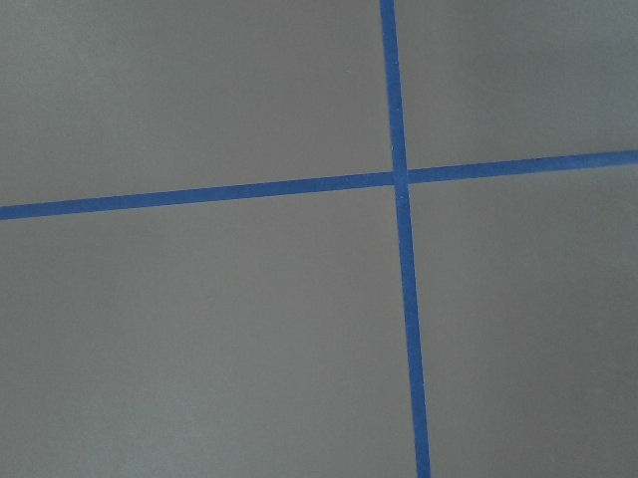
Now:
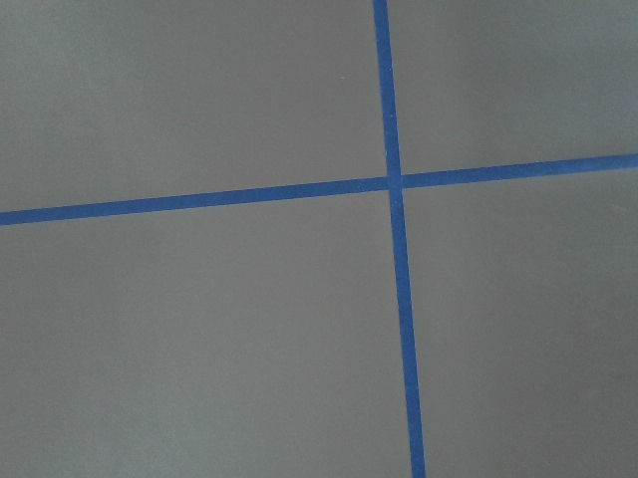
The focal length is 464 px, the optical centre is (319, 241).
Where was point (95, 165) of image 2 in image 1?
[97, 159]
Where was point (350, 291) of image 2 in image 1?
[355, 287]
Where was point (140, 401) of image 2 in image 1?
[142, 398]
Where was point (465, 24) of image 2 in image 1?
[472, 17]
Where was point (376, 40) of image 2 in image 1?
[382, 33]
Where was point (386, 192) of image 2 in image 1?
[392, 187]
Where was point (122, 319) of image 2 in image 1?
[124, 314]
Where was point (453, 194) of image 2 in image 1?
[459, 190]
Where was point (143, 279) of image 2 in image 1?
[146, 274]
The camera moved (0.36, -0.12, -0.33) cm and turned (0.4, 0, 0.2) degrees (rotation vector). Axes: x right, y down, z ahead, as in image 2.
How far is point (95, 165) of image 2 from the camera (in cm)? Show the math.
Same point in image 1: (97, 159)
Lens distortion: small
Without the rotation = (97, 159) rotated by (-0.4, 0, -0.2) degrees = (97, 163)
Shift in x = 97 - 95 = 2 px, too small to triangulate
Depth by eye ≈ 34.6 cm
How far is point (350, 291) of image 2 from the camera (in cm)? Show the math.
Same point in image 1: (355, 287)
Lens distortion: small
Without the rotation = (355, 287) rotated by (-0.4, 0, -0.2) degrees = (355, 290)
Shift in x = 355 - 350 = 5 px, too small to triangulate
Depth by eye ≈ 33.7 cm
